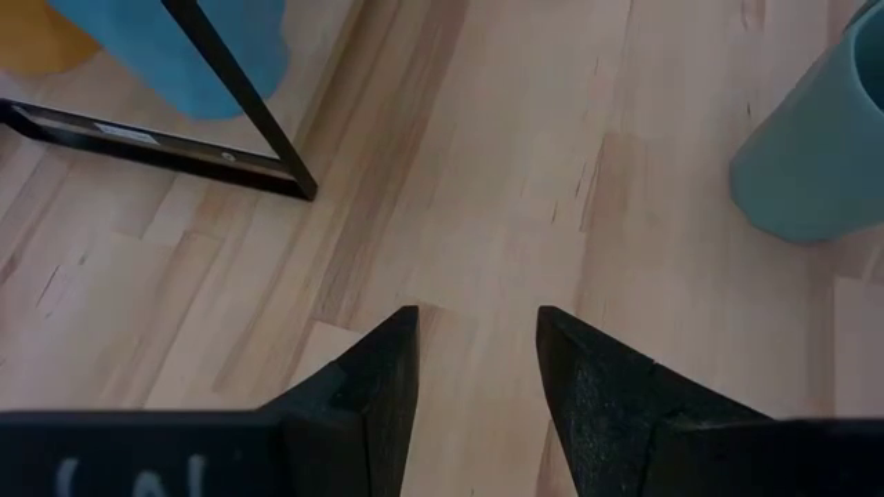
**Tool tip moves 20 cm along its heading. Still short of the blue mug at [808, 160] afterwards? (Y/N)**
N

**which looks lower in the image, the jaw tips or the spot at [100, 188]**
the jaw tips

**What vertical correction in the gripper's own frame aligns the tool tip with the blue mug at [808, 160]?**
up by 2.5 cm

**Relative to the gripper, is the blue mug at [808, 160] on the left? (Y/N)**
N

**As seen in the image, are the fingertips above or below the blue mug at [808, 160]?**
below

